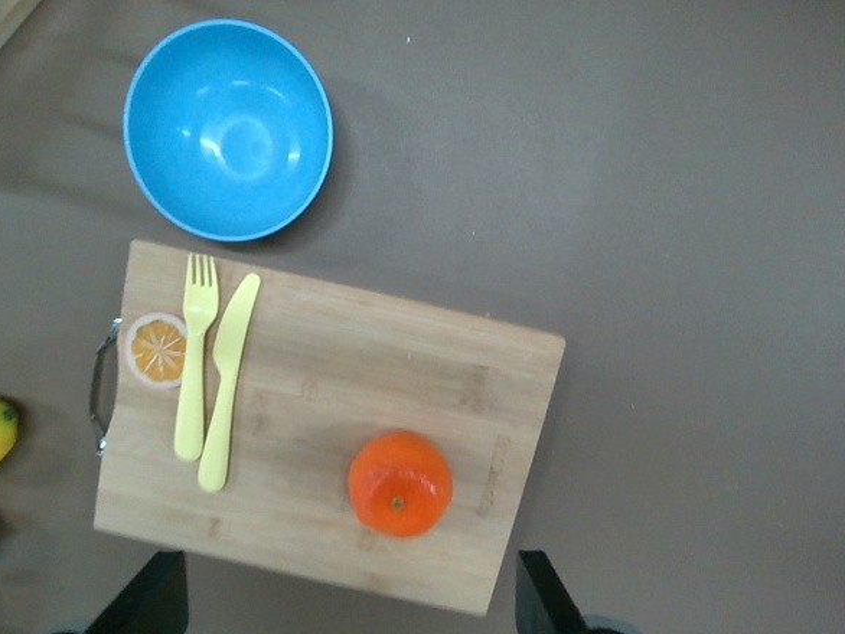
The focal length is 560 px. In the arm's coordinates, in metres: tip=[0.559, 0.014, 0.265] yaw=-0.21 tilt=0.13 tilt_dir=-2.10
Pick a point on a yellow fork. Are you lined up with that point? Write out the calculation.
Yellow fork: at (202, 287)
Where the gripper would land: (389, 359)
Gap right in the image ≈ -0.137 m
Gap up in the image ≈ 0.058 m
Image right, in the arm's axes = (cos(yaw), sin(yaw)) = (cos(-0.21), sin(-0.21)) = (0.978, -0.208)
Image up, in the arm's axes = (-sin(yaw), cos(yaw)) = (0.208, 0.978)
Move = gap right × image right + gap up × image up = -0.137 × (0.978, -0.208) + 0.058 × (0.208, 0.978) = (-0.122, 0.085) m
Goal = tip + move = (0.559, 0.014) + (-0.122, 0.085) = (0.437, 0.099) m
Distance to move = √((-0.122)² + 0.085²) = 0.149 m
Lined up (within 0.02 m)? 0.149 ≥ 0.02, so no
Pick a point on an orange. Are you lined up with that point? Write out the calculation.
Orange: at (401, 481)
Where the gripper would land: (389, 359)
Gap right in the image ≈ 0.009 m
Gap up in the image ≈ -0.073 m
Image right, in the arm's axes = (cos(yaw), sin(yaw)) = (cos(-0.21), sin(-0.21)) = (0.978, -0.208)
Image up, in the arm's axes = (-sin(yaw), cos(yaw)) = (0.208, 0.978)
Move = gap right × image right + gap up × image up = 0.009 × (0.978, -0.208) + (-0.073) × (0.208, 0.978) = (-0.006, -0.073) m
Goal = tip + move = (0.559, 0.014) + (-0.006, -0.073) = (0.553, -0.059) m
Distance to move = √((-0.006)² + (-0.073)²) = 0.073 m
Lined up (within 0.02 m)? 0.073 ≥ 0.02, so no
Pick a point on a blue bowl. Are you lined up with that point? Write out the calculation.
Blue bowl: at (228, 115)
Where the gripper would land: (389, 359)
Gap right in the image ≈ -0.111 m
Gap up in the image ≈ 0.179 m
Image right, in the arm's axes = (cos(yaw), sin(yaw)) = (cos(-0.21), sin(-0.21)) = (0.978, -0.208)
Image up, in the arm's axes = (-sin(yaw), cos(yaw)) = (0.208, 0.978)
Move = gap right × image right + gap up × image up = -0.111 × (0.978, -0.208) + 0.179 × (0.208, 0.978) = (-0.071, 0.198) m
Goal = tip + move = (0.559, 0.014) + (-0.071, 0.198) = (0.488, 0.212) m
Distance to move = √((-0.071)² + 0.198²) = 0.210 m
Lined up (within 0.02 m)? 0.210 ≥ 0.02, so no
